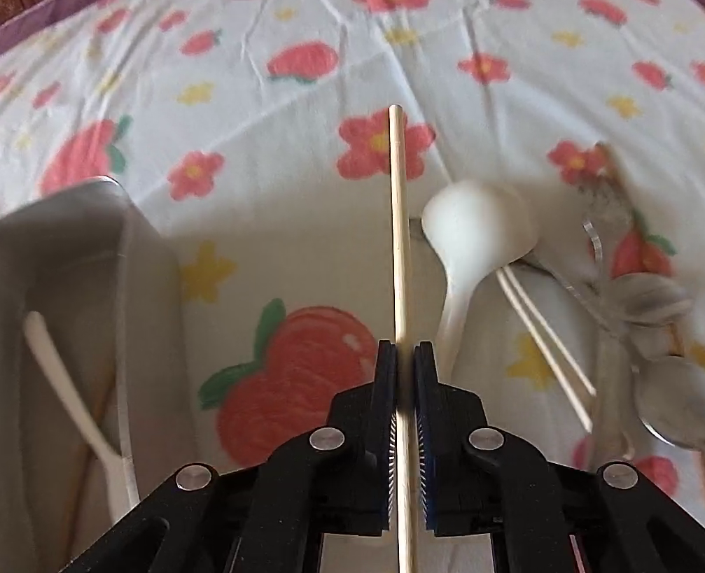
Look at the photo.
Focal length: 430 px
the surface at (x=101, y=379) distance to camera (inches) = 7.2
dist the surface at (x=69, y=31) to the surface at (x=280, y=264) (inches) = 17.3
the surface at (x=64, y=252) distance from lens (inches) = 7.8
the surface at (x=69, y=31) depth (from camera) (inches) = 14.0
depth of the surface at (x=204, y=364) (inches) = 7.2
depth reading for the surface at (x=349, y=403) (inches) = 3.9
